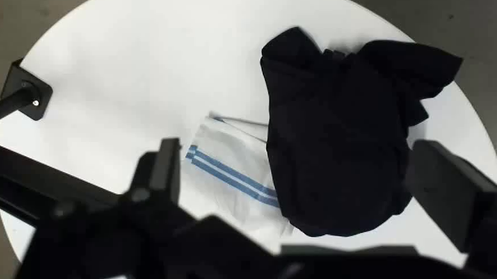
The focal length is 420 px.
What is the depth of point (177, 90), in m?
0.684
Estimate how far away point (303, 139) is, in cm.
57.1
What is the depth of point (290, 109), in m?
0.580
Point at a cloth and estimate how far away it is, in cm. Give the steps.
Position in the image: (340, 145)
Edges: (338, 235), (363, 45)
Span in the image = sqrt((363 - 338)^2 + (235 - 45)^2) = 192 px
True span ≈ 27.6 cm
Distance from the camera = focal length * true span / span in the image = 420 * 27.6 / 192 = 60.4 cm
